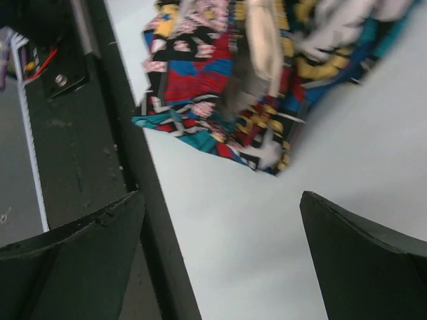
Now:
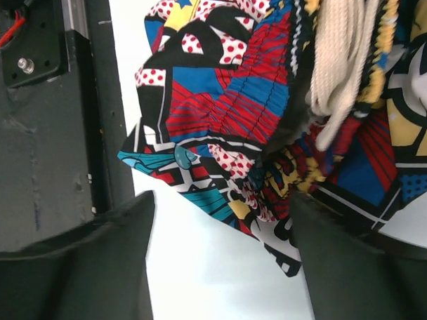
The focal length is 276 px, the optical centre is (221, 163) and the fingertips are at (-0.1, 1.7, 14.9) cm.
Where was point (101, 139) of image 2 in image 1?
[119, 124]
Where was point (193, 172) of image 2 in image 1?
[184, 123]
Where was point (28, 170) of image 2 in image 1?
[69, 151]
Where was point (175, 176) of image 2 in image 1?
[171, 126]
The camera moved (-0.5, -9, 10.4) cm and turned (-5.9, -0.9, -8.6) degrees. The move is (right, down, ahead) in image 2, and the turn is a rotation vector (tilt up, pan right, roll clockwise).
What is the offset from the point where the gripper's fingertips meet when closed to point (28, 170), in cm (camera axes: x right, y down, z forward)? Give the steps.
In image 1: (69, 151)
Lens distortion: small
Corrected for the turn = (69, 151) rotated by (5.9, 0.9, 8.6) degrees = (78, 100)
Disparity in y = 100 - 170 = -70 px
Pixels from centre = 100 - 163 = -63 px
Depth = (focal length · move down - pixels from centre · move ahead) / disparity = (276 · (-9) - (-63) · 10.4) / (-70) = (-2484 - (-655.2)) / (-70) = -1828.8 / (-70) = 26.1 cm
Right of the camera ≈ -18.5 cm
Down from the camera ≈ 0.6 cm
From the fingertips = (right, down, depth) - fingertips = (-18.5, 0.6, 26.1) - (-0.1, 1.7, 14.9) = (-18.4, -1.1, 11.2) cm
Between the fingers? no
